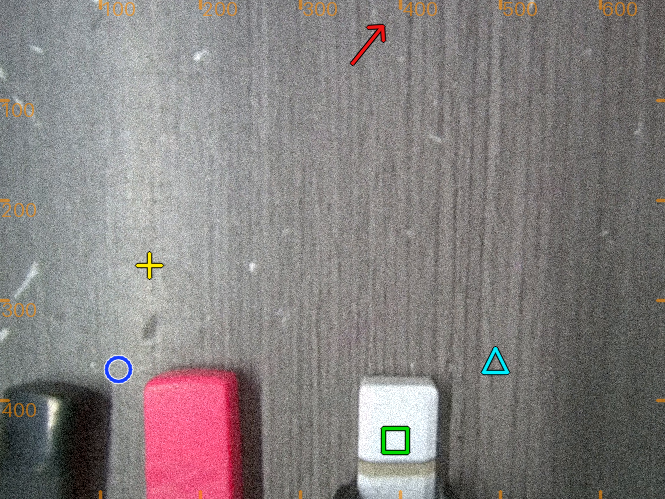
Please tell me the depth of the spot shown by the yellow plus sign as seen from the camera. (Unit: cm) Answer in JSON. {"estimate_cm": 9.9}
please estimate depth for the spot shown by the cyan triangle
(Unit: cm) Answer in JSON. {"estimate_cm": 8.9}
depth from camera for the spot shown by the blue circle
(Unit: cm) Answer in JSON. {"estimate_cm": 10.0}
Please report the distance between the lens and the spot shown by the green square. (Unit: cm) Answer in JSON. {"estimate_cm": 8.3}
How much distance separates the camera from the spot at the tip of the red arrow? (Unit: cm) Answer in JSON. {"estimate_cm": 9.3}
